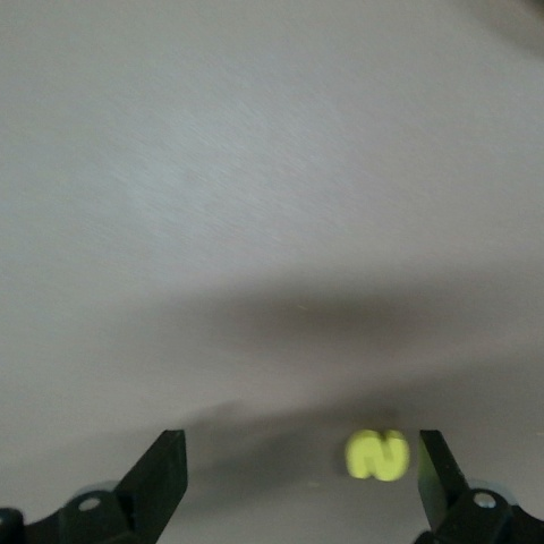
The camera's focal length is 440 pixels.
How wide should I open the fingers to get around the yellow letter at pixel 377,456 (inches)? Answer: 0.7
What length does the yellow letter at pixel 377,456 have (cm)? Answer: 2.6
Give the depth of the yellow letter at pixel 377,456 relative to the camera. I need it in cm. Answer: 18.4
